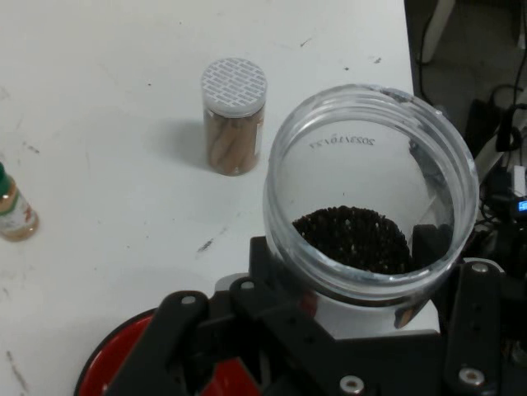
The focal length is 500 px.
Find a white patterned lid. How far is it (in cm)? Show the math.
Location: (233, 82)
Opposite edges: (202, 87), (266, 87)
Apparent size = 266 - 202 = 64 px
Physical size: about 6.1 cm
Distance from the camera = focal length * physical size / apparent size = 500 * 6.1 / 64 = 47.7 cm
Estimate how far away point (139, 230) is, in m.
0.52
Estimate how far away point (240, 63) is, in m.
0.49
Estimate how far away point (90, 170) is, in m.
0.55
